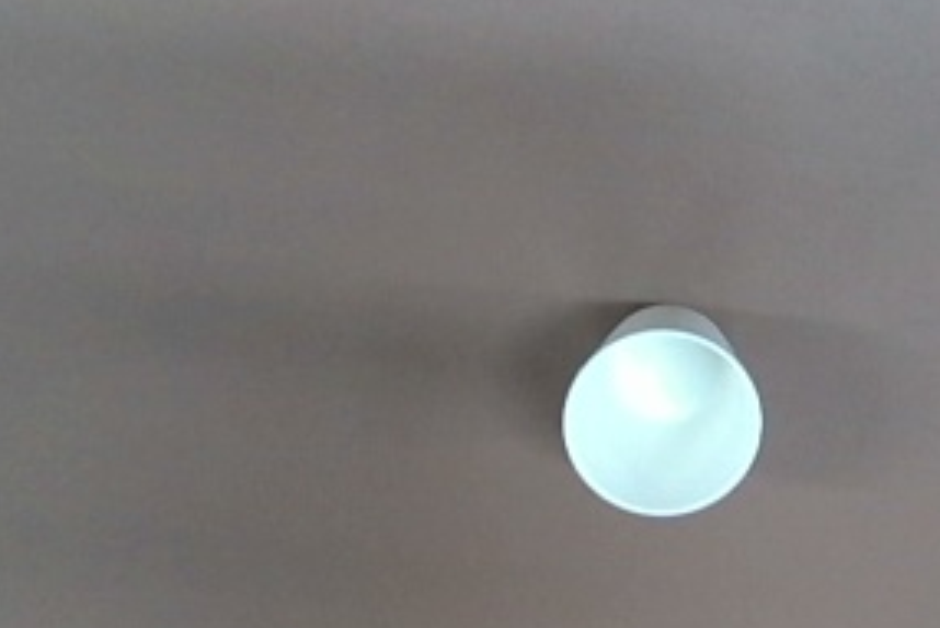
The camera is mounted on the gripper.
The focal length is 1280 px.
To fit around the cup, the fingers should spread 86 millimeters.
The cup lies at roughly 558 millimeters from the camera.
